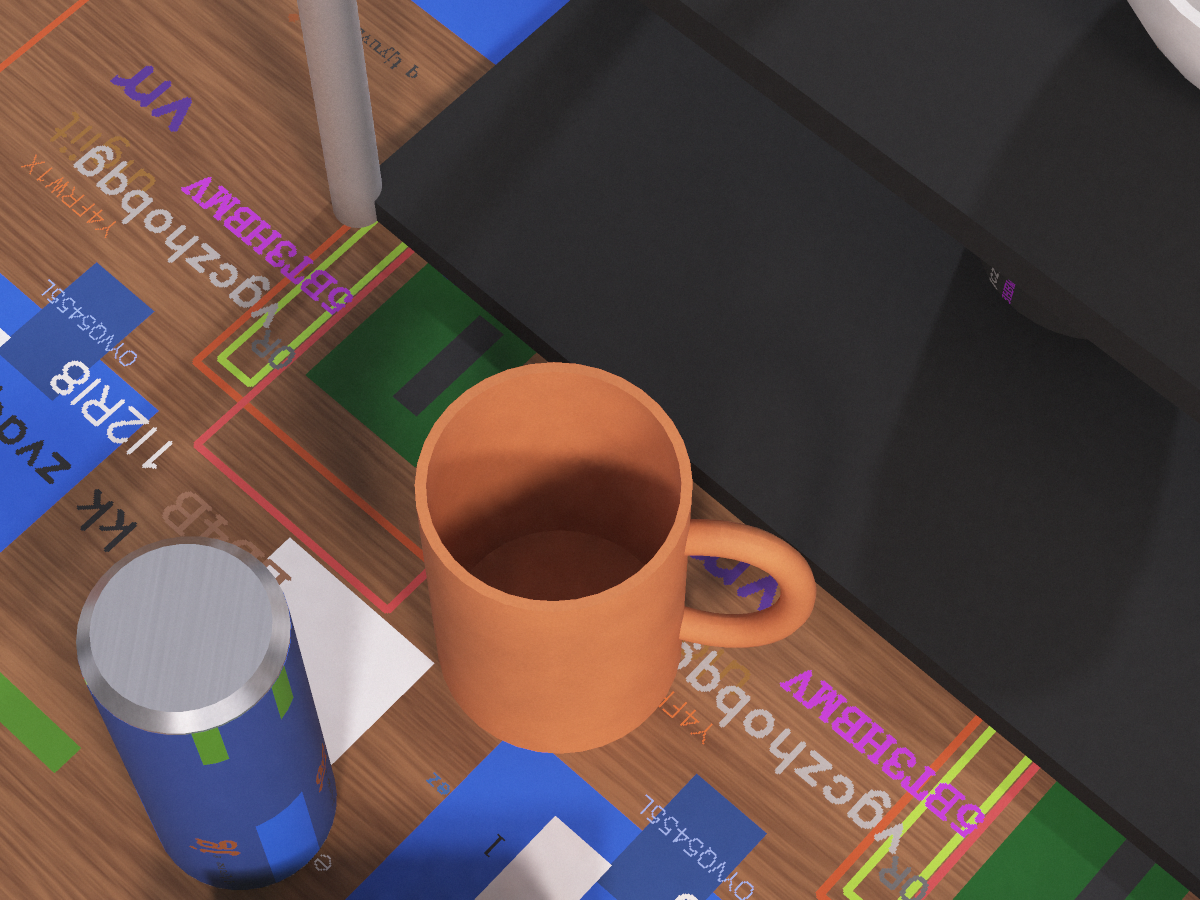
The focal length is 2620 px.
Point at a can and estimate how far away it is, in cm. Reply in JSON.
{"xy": [210, 709], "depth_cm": 63.6}
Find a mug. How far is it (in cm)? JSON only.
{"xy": [572, 527], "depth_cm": 79.8}
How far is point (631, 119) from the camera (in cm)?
85.9
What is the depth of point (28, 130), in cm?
87.2
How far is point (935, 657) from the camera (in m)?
0.773
